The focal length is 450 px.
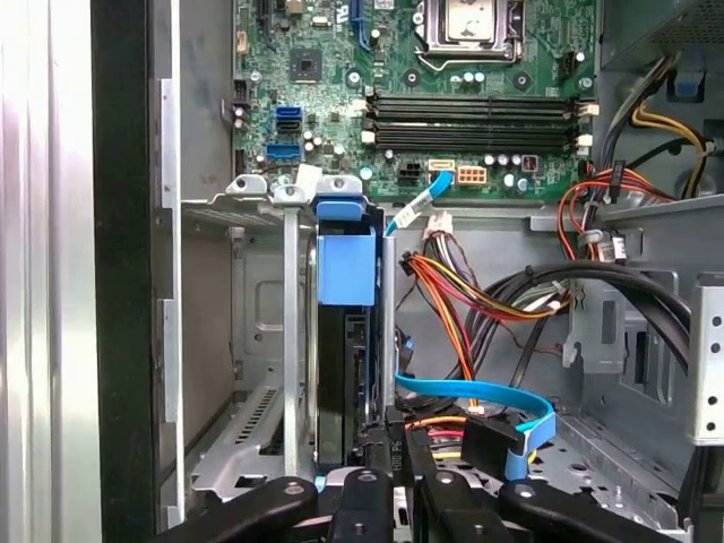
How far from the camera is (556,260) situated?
0.333 meters

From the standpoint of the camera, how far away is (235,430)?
240 mm

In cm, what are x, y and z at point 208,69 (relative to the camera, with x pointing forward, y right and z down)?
(26.8, -9.3, -12.5)

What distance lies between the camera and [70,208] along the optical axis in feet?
1.084

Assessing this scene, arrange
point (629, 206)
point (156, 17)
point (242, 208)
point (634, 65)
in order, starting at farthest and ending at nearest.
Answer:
point (634, 65) > point (629, 206) > point (242, 208) > point (156, 17)

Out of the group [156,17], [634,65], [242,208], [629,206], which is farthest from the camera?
[634,65]

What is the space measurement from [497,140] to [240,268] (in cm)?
20.5

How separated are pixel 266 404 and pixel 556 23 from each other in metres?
0.328

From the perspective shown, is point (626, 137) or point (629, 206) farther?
point (626, 137)

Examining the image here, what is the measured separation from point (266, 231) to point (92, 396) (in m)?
0.184

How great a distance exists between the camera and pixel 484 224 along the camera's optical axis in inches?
12.94

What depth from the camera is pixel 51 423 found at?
337 mm

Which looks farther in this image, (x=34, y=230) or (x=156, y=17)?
(x=34, y=230)

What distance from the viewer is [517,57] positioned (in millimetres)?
310

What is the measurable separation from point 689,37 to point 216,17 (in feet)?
0.971

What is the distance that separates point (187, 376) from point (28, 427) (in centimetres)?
21.0

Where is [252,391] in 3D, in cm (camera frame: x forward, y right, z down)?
(31.9, -7.8, 8.2)

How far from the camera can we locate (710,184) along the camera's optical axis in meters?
0.327

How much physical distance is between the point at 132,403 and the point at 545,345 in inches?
11.13

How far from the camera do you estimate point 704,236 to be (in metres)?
0.214

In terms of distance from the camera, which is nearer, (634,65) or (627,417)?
(627,417)

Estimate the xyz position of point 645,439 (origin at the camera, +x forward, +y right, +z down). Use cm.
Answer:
(25.9, 16.6, 9.5)

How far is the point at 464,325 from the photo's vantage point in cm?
29.2
